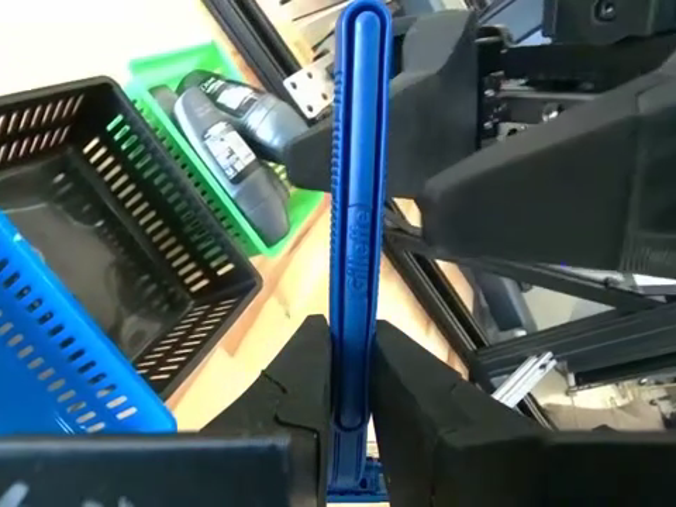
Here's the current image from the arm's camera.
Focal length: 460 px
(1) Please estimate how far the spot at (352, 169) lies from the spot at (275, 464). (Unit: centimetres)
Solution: 5.5 cm
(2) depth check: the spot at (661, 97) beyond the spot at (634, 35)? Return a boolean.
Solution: false
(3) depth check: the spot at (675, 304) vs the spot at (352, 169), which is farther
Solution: the spot at (675, 304)
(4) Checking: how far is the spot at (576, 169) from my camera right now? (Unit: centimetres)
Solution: 7.0 cm
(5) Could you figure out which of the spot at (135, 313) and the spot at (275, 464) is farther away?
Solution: the spot at (135, 313)
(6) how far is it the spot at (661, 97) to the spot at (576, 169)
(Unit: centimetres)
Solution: 1.6 cm
